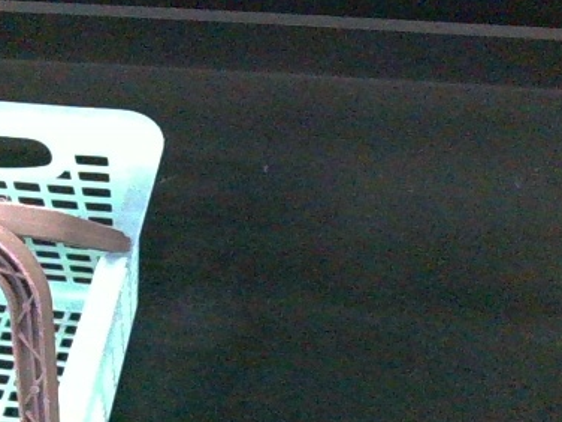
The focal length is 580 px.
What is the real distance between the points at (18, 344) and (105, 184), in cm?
24.3
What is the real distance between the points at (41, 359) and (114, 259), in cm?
10.7
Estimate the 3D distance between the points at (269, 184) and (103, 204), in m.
0.270
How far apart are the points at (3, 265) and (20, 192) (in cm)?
28.5
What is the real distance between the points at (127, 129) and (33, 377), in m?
0.246
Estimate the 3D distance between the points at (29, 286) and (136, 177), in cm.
18.3
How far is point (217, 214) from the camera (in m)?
0.679
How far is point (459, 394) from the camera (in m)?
0.525
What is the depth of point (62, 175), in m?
0.458
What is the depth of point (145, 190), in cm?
38.2
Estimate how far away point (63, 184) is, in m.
0.468
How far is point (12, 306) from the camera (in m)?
0.221
